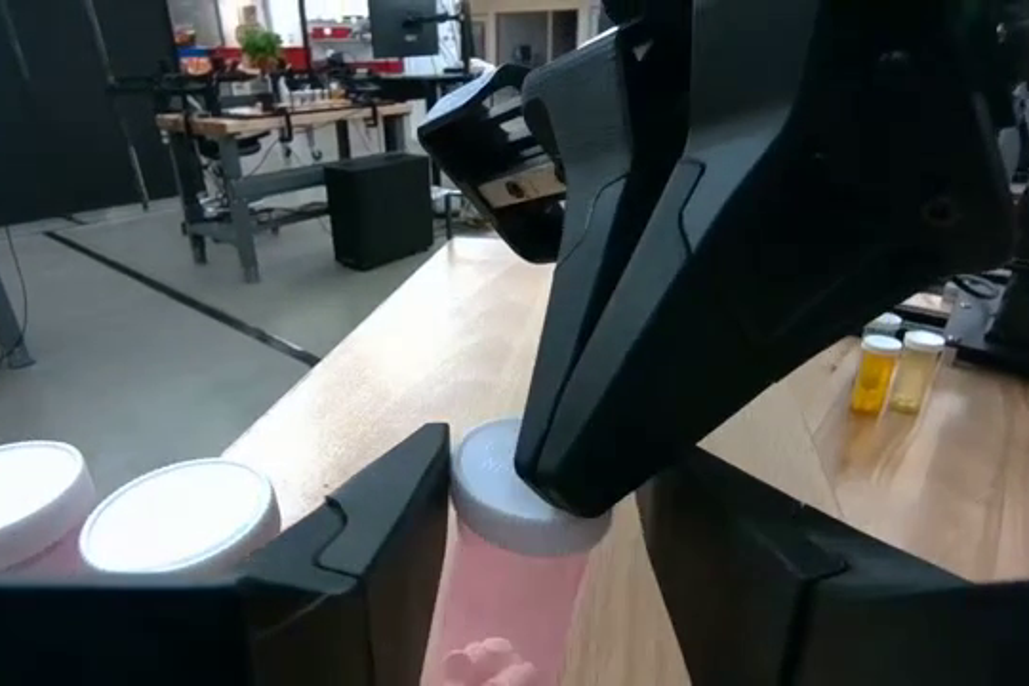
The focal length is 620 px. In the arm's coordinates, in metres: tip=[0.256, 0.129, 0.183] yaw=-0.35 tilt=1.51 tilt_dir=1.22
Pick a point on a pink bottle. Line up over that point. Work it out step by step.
Pink bottle: at (504, 591)
Where the gripper would land: (554, 455)
Offset right in the image: about -0.009 m
Offset up in the image: about -0.023 m
Image right, in the arm's axes = (cos(yaw), sin(yaw)) = (cos(-0.35), sin(-0.35)) = (0.939, -0.343)
Image up, in the arm's axes = (-sin(yaw), cos(yaw)) = (0.343, 0.939)
Move = offset right * image right + offset up * image up = -0.009 * (0.939, -0.343) + (-0.023) * (0.343, 0.939) = (-0.016, -0.019) m
New position = tip + move = (0.256, 0.129) + (-0.016, -0.019) = (0.240, 0.110) m
Distance to move = sqrt((-0.016)^2 + (-0.019)^2) = 0.025 m
Already lined up (within 0.02 m)? 0.025 >= 0.02, so no
